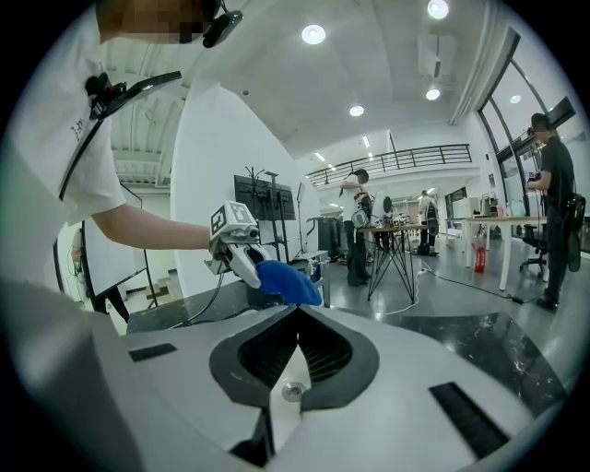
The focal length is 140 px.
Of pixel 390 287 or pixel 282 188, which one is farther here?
pixel 282 188

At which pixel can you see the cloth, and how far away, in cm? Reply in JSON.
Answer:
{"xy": [288, 282], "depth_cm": 22.2}

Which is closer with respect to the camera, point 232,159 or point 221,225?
point 221,225

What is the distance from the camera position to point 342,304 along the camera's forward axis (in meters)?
1.336

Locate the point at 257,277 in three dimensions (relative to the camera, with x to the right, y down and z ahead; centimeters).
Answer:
(-7.2, 7.2, 23.5)

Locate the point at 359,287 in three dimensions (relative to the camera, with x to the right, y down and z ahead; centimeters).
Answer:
(80.0, 64.5, 166.2)

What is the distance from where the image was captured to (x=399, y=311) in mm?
1010

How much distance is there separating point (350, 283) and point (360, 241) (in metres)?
0.581

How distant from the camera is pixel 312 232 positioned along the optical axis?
322.9 centimetres

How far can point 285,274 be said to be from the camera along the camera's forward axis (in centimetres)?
22.6

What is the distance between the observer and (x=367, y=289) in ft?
5.161

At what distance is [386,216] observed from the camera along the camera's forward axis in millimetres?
1183

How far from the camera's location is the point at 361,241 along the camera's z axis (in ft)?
5.554

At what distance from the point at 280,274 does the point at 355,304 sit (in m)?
1.385

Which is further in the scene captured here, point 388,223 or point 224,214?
point 388,223

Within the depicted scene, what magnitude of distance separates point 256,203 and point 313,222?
1623 millimetres

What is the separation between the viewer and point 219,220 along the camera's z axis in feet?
0.836

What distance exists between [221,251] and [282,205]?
81.38 inches
